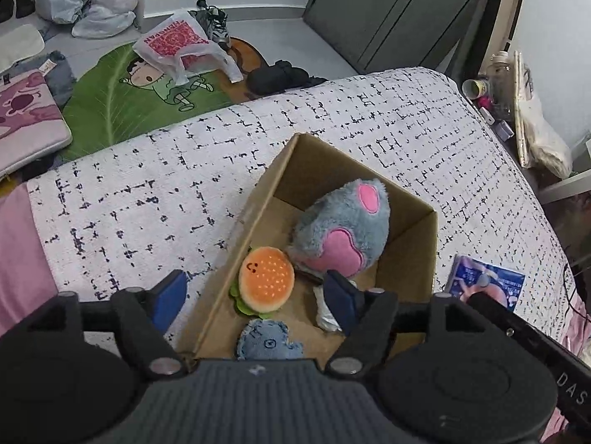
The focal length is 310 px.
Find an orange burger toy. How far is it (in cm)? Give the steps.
Position in the image: (267, 270)
Opposite edges: (266, 246), (266, 312)
Apparent size = 312 − 246 = 66 px
Physical size ≈ 5.6 cm
Distance from the camera = focal length × physical size ÷ apparent size = 310 × 5.6 ÷ 66 = 26.3 cm
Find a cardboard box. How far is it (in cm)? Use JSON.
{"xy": [308, 167], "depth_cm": 27.8}
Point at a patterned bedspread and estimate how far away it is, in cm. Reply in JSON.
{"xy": [152, 204], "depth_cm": 27.5}
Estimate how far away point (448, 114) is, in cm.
53.8
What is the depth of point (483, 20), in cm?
56.2
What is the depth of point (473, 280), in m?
0.331
